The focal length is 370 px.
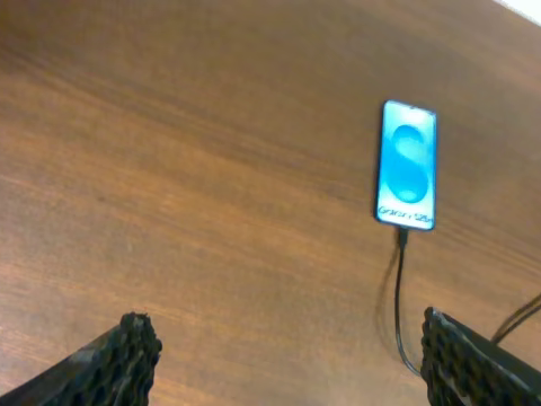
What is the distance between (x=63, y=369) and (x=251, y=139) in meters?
0.350

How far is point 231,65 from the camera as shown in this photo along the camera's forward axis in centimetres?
41.7

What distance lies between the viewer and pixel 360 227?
15.96 inches

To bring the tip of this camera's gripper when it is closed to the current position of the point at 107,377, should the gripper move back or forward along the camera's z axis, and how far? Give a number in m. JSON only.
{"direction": "back", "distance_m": 0.020}

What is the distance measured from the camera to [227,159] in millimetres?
389

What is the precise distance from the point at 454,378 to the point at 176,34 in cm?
42.8

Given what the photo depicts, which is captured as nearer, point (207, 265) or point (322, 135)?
point (207, 265)

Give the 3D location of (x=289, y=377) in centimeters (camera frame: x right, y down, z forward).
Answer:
(1.8, 16.8, 35.1)

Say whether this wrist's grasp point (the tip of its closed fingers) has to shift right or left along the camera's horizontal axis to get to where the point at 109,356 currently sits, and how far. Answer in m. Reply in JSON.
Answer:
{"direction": "left", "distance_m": 0.037}

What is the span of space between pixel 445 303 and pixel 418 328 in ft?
0.152

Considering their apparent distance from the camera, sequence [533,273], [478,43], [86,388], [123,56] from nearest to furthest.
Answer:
[86,388] < [123,56] < [533,273] < [478,43]

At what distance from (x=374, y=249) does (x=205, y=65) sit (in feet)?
0.910

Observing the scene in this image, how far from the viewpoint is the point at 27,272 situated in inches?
12.80

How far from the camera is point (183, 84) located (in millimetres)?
399

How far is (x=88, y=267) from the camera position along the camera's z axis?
1.103 ft

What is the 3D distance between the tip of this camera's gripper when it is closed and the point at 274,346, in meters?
0.280

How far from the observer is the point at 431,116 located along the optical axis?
1.495 ft

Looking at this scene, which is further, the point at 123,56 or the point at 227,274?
the point at 123,56

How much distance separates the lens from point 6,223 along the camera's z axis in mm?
331

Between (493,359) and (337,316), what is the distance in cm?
32.4

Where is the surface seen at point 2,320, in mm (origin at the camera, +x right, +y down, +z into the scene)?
(-220, 97, 313)

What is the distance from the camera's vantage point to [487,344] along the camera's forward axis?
2.78 inches

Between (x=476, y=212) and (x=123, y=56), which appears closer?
(x=123, y=56)

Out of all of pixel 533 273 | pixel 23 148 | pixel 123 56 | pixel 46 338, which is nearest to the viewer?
pixel 46 338

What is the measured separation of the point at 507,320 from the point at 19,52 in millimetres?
604

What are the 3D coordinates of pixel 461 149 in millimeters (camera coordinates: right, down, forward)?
(251, -70, 464)

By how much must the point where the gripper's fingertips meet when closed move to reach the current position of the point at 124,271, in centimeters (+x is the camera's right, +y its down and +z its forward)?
(-13.8, 2.8, 24.7)
